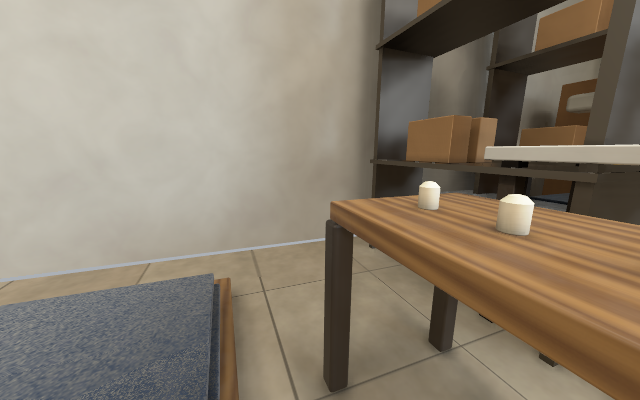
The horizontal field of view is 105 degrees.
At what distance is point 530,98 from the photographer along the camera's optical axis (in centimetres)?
254.2

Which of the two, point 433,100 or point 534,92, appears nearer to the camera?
point 433,100

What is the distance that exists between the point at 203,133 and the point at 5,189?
978mm

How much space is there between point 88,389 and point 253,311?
1.982 ft

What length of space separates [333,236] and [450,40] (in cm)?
145.6

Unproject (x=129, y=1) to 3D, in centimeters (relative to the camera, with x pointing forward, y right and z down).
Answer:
(128.7, -99.1, -103.2)

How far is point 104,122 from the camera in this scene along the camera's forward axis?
1.340 meters

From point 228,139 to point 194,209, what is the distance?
1.632ft

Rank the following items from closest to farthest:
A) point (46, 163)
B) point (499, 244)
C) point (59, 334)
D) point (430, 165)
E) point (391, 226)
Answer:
point (499, 244) → point (391, 226) → point (59, 334) → point (430, 165) → point (46, 163)

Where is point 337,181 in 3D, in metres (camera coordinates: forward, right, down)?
(1.915, 0.135, -0.143)

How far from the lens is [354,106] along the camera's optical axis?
1.852 m

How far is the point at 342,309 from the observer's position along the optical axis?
658 millimetres

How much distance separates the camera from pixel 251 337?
911mm

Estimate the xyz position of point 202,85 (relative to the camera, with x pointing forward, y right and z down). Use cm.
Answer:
(147.3, -70.0, -68.2)

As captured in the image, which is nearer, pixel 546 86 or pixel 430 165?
pixel 430 165

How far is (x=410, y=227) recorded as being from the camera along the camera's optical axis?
1.383 ft

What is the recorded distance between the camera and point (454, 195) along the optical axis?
74.1cm

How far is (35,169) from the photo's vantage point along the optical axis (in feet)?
4.180

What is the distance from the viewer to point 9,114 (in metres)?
1.204

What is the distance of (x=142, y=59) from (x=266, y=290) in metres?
1.408

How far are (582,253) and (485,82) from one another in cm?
256.4

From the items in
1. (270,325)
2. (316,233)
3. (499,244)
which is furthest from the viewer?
(316,233)

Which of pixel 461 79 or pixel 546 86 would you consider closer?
pixel 461 79
